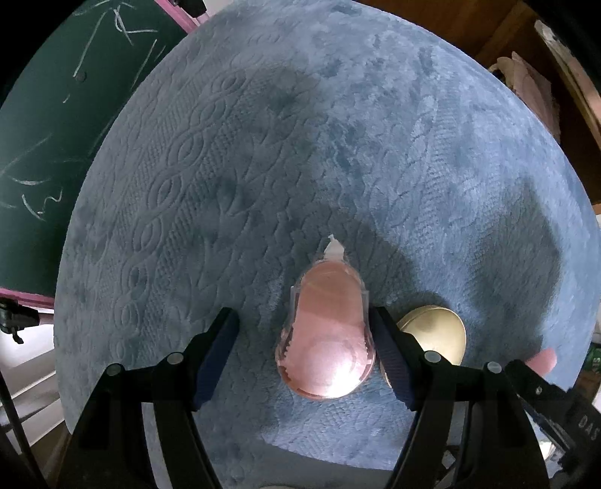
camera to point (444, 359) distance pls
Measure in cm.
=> 6.8cm.
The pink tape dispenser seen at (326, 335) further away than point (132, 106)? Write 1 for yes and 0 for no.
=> 0
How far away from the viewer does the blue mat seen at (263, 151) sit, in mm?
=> 112mm.
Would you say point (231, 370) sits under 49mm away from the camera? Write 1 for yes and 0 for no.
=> 0
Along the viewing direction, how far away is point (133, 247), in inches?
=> That's 4.4in.
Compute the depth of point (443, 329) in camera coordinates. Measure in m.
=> That's 0.092m.
